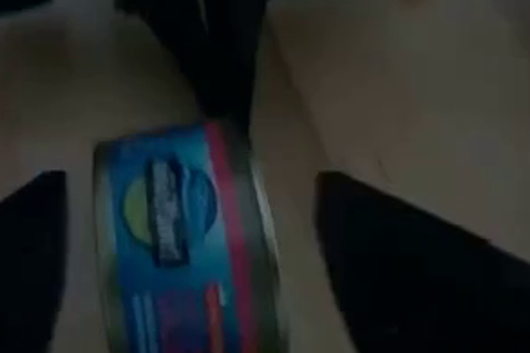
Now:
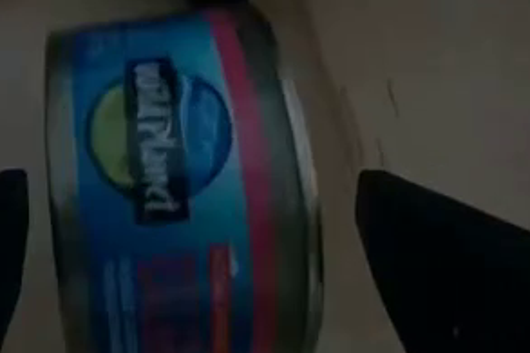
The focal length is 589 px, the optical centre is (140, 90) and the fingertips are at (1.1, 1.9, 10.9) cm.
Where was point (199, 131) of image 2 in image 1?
[196, 204]
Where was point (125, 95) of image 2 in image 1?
[146, 182]
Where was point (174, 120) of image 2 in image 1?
[178, 198]
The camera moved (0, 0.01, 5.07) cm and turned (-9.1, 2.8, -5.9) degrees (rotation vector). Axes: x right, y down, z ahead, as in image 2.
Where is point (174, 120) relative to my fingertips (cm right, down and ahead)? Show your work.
In image 1: (178, 198)
Lens distortion: too large to triangulate
Depth by eye ≈ 10.3 cm
Right of the camera = (x − centre x) × depth / focal length = (174 − 140) × 10.3 / 589 = 0.6 cm
Down from the camera = (y − centre y) × depth / focal length = (120 − 90) × 10.3 / 589 = 0.5 cm
Offset = (right, down, depth) − fingertips = (0.6, 0.5, 10.3) − (1.1, 1.9, 10.9) = (-0.5, -1.4, -0.6) cm
Would the fingertips close on that exact spot? maybe
